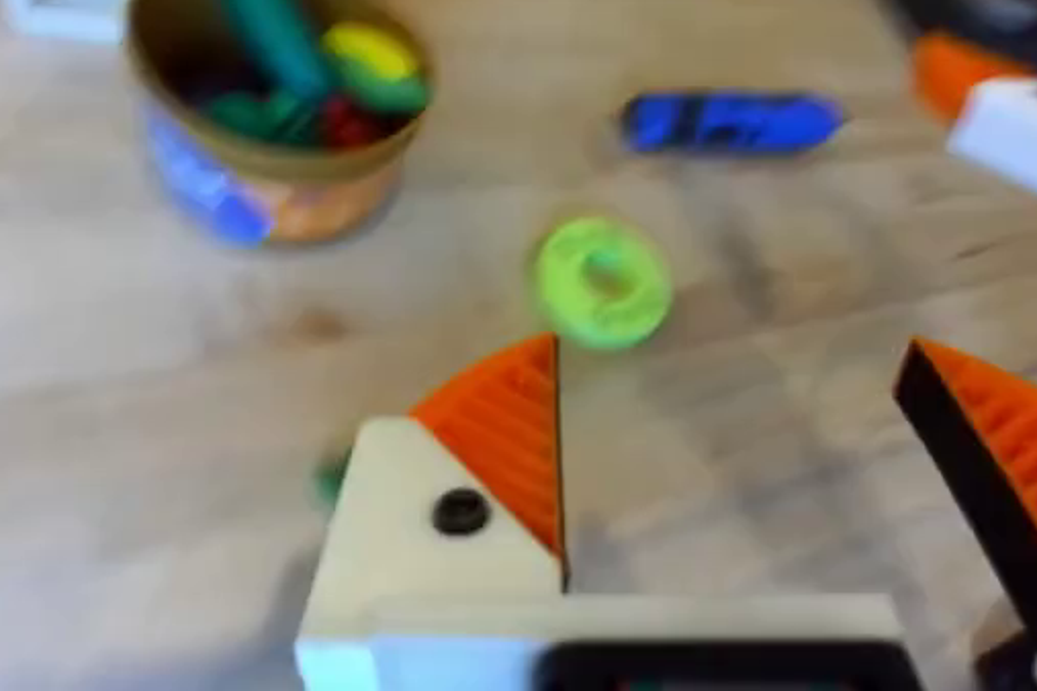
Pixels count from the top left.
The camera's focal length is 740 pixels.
Set the gripper width for the lime-green disc at (598,270): how wide is it? (Unit: m)
0.090 m

How far back from the lens is the lime-green disc at (598,270)? (Unit: m)
0.484 m

